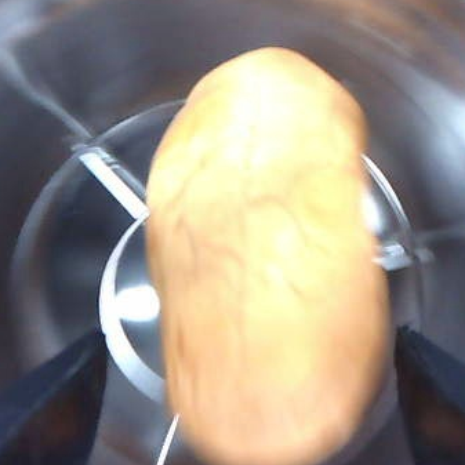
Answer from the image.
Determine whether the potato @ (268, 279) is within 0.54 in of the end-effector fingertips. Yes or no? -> no
